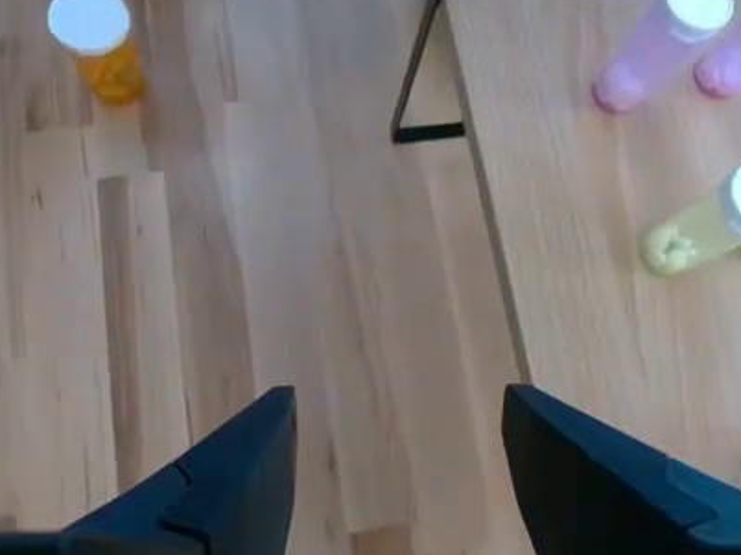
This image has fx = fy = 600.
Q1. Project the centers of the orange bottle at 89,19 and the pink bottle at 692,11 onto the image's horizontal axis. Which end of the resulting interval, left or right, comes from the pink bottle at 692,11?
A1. right

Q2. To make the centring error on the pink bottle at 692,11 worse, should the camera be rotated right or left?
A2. left

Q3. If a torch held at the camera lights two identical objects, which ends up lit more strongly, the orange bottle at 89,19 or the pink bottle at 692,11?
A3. the pink bottle

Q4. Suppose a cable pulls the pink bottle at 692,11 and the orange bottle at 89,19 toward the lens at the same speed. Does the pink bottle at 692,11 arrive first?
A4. yes

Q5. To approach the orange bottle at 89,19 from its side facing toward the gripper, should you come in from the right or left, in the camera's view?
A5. right

